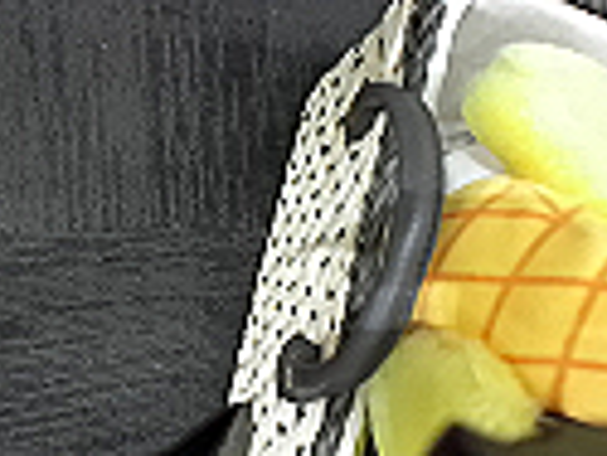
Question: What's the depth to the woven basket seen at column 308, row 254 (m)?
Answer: 0.252

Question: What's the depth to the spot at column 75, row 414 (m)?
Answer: 0.285

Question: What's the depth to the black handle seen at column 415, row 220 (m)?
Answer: 0.136

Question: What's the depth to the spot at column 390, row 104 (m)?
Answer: 0.166

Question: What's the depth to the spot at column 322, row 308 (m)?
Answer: 0.212

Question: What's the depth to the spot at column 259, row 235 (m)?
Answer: 0.336

